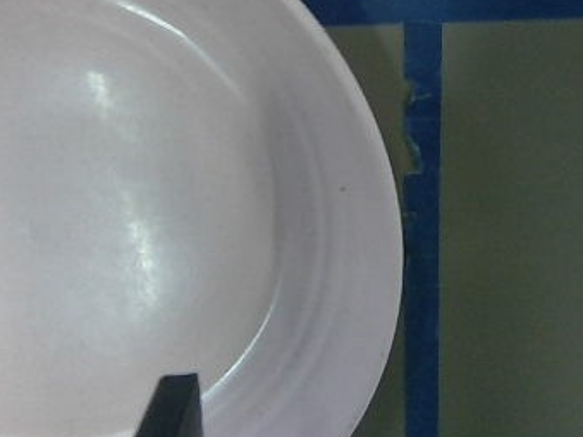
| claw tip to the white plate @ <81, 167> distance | 4.2 in |
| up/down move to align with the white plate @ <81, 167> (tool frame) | up 1.5 in |
